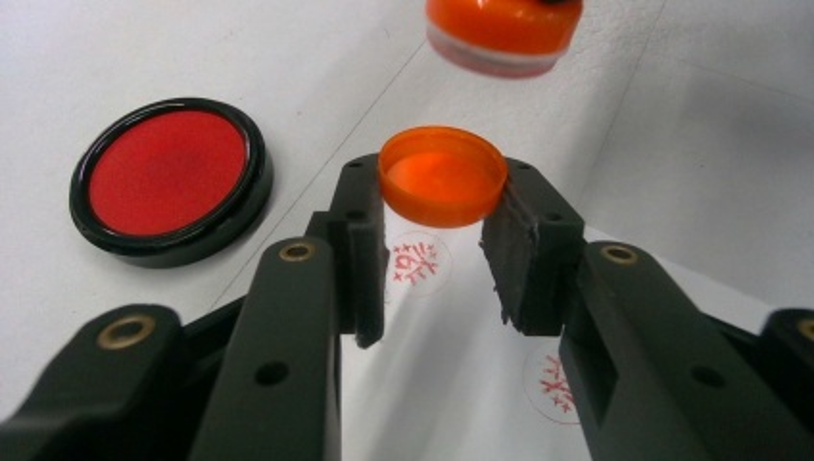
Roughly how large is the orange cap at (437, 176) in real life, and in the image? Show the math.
Actual size ≈ 2.5 cm
Edges: (381, 176), (505, 176)
Size in the image = 505 − 381 = 124 px
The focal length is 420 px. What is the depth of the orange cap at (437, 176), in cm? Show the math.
Depth = focal length × actual size ÷ size in the image = 420 × 2.5 ÷ 124 = 8.5 cm
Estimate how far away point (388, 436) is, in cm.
11.7
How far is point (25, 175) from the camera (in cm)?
16.4
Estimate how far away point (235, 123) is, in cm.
15.8
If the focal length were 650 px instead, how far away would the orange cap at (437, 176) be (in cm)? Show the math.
Depth = focal length × actual size ÷ size in the image = 650 × 2.5 ÷ 124 = 13.1 cm
